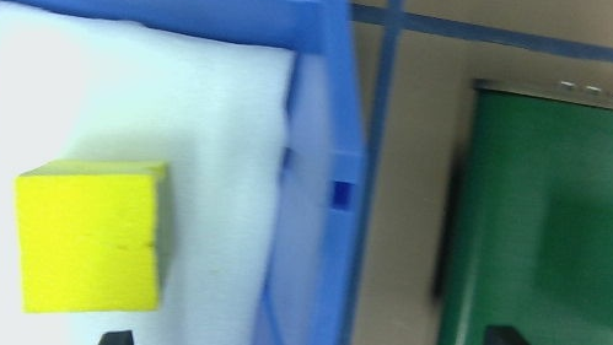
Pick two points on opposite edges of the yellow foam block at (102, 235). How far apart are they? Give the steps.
True size ≈ 5.6 cm
Edge pixels: (20, 235), (156, 235)
Apparent size = 156 − 20 = 136 px
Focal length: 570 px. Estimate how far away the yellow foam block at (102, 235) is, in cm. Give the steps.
Depth = focal length × true size / apparent size = 570 × 5.6 / 136 = 23.5 cm
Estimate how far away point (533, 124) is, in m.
0.278
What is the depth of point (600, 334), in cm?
28.8
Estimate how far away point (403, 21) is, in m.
0.336
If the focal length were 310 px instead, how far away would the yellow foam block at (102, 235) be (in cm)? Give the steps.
Depth = focal length × true size / apparent size = 310 × 5.6 / 136 = 12.8 cm
